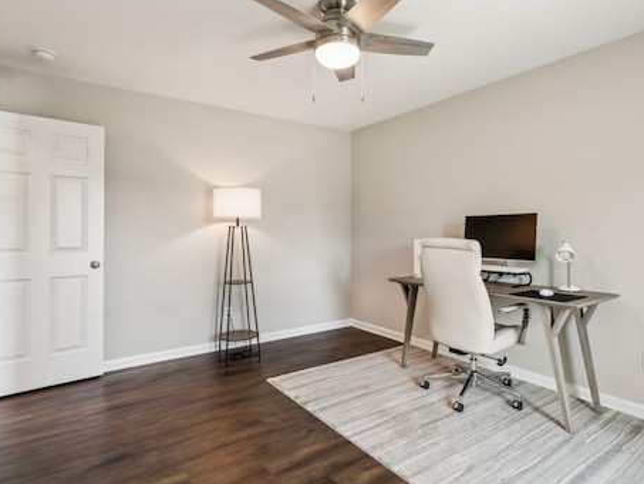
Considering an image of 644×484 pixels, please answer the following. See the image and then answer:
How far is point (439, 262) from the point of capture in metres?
2.56

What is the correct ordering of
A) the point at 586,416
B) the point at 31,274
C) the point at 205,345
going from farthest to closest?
the point at 205,345 → the point at 31,274 → the point at 586,416

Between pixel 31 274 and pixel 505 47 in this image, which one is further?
pixel 31 274

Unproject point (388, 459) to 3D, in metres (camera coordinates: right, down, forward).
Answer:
(0.36, 1.15, 2.02)

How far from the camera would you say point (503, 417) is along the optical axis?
239 centimetres

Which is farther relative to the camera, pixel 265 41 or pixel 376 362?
pixel 376 362

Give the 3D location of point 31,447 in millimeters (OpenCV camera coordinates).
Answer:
(-1612, 1152, 2290)

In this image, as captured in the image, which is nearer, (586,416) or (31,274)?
(586,416)

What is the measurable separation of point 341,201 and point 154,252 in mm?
2229

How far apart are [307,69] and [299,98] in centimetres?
69

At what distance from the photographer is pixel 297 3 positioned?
2183 millimetres

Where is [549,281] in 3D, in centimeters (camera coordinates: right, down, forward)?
(173, 30, 282)

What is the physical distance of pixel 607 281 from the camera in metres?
2.50

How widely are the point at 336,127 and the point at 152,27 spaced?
254cm

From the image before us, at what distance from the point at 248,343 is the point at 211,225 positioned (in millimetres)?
1298

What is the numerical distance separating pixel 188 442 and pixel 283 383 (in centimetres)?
93

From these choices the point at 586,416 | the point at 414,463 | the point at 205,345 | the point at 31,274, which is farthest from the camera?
the point at 205,345

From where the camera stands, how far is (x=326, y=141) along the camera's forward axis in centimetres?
474

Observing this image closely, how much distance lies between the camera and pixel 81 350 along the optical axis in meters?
3.26

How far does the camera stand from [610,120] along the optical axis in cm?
250

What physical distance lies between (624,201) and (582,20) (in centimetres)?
116

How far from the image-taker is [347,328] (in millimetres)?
4807

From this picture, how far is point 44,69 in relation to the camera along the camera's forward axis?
10.5 ft
